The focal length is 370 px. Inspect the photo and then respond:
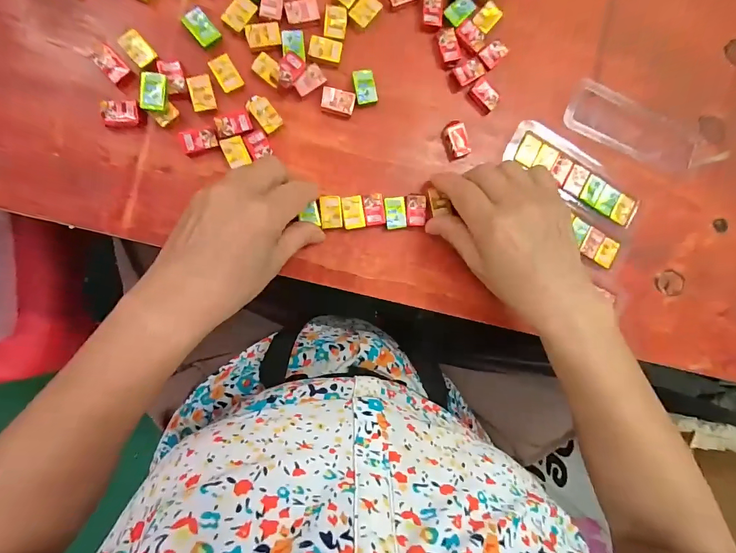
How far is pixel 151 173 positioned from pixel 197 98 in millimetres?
66

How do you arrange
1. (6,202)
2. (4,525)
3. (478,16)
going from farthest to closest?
(478,16) > (6,202) > (4,525)

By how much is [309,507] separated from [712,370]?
0.40 m

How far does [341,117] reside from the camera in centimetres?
29.7

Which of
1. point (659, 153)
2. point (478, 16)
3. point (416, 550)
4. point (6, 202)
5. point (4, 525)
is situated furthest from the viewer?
point (659, 153)

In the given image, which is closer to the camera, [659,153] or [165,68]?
[165,68]

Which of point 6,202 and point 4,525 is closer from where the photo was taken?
point 4,525

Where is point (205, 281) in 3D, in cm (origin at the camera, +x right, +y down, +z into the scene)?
(-9.2, 0.3, 21.0)

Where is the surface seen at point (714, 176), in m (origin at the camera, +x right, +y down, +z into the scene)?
(0.324, -0.093, 0.347)

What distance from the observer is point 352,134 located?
0.30m

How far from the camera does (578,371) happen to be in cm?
25.3

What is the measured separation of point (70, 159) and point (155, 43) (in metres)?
0.11

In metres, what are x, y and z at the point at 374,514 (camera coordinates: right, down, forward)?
(0.003, 0.119, 0.185)

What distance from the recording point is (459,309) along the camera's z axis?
1.032 feet

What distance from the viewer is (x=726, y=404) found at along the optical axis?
69.3cm

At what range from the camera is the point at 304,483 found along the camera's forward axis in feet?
0.64

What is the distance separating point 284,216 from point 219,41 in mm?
161

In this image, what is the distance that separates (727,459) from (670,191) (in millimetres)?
530

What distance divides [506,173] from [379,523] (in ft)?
0.78

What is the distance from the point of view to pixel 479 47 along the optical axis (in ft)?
1.01

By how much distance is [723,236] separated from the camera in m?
0.36

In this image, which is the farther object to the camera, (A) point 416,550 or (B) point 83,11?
(B) point 83,11

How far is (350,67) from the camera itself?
0.969 feet
